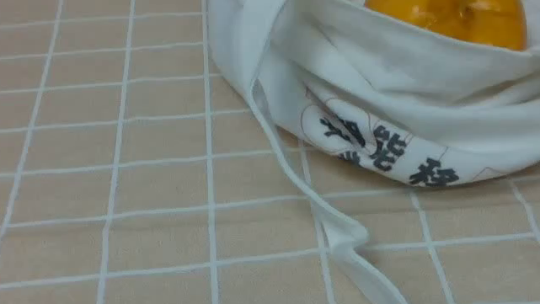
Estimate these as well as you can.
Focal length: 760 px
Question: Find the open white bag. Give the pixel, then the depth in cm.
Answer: x=419, y=97, 33.4 cm

